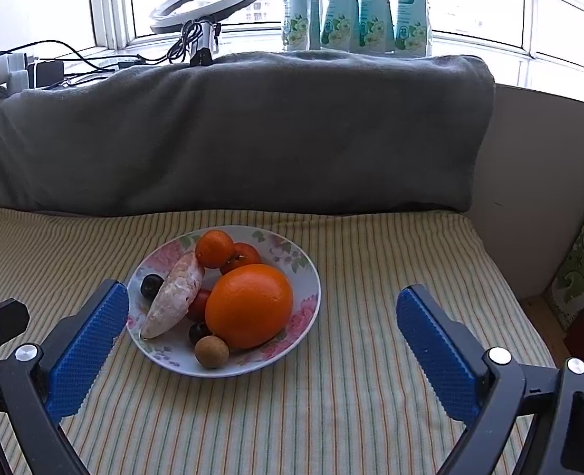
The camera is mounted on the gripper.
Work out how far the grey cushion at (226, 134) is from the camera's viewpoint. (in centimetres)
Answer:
34.5 centimetres.
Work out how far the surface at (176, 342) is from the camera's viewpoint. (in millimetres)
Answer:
254 millimetres.
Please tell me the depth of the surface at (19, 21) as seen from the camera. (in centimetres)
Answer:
39.9 centimetres.
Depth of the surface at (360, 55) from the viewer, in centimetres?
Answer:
32.0 centimetres.
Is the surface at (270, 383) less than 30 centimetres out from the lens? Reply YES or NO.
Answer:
YES.
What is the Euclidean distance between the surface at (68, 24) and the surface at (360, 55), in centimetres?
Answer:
93.1 centimetres.
